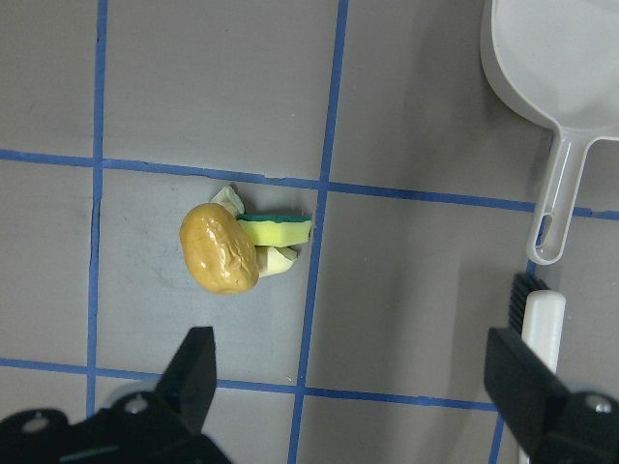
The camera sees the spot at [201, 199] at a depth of 48.1 centimetres.
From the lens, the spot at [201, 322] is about 50.4 centimetres away.
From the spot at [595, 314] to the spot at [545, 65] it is 28.2 centimetres.
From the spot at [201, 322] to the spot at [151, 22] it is 31.7 centimetres.
